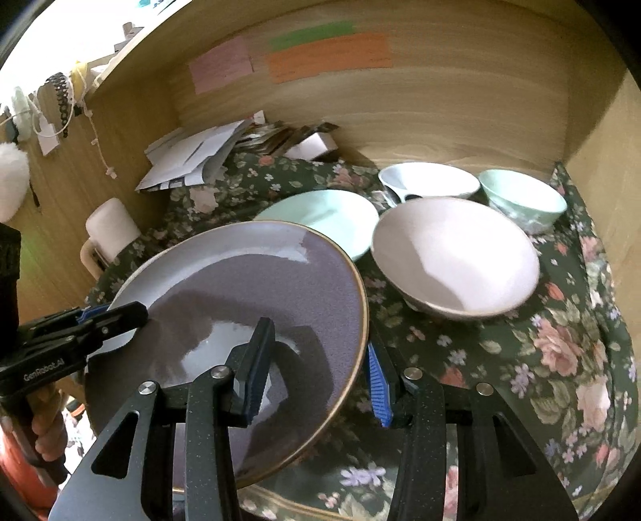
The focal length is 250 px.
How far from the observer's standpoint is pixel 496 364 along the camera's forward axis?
0.144 m

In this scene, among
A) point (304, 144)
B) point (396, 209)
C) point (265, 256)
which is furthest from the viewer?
point (304, 144)

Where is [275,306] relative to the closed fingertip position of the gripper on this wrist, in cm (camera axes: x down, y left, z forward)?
(-1.5, 2.3, 0.7)

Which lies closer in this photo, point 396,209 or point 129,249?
point 396,209

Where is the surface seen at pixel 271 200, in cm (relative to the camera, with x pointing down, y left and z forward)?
(-10.8, 6.9, 39.0)

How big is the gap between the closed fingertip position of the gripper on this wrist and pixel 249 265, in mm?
71

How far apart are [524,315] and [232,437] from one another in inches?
9.71

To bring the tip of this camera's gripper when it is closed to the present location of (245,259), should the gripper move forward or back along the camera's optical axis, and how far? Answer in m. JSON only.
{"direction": "forward", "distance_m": 0.045}

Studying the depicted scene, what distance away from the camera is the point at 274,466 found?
67 millimetres

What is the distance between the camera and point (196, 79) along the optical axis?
355 millimetres

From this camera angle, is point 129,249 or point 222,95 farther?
point 222,95

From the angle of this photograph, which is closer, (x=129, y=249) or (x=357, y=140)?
(x=129, y=249)

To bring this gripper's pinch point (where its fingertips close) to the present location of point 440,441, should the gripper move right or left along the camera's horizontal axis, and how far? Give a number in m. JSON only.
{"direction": "right", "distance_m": 0.031}

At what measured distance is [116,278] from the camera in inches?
11.93

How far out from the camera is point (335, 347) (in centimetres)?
10.2

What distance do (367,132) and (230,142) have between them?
220 mm

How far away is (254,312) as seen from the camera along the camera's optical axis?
0.458 feet

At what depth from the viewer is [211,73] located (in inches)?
13.47

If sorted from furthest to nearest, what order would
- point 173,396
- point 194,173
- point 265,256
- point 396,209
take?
point 194,173 → point 396,209 → point 265,256 → point 173,396

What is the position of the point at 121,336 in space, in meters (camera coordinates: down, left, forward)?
(0.054, 0.150, 0.145)

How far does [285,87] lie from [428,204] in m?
0.312

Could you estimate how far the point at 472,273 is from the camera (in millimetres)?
211

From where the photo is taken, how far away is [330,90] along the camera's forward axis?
32.4cm

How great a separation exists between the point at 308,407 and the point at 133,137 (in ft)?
1.747

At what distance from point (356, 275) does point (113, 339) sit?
18.5 cm

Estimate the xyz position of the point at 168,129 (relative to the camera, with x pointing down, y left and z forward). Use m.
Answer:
(-0.303, 0.322, 0.414)

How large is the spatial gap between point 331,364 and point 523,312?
0.663 feet
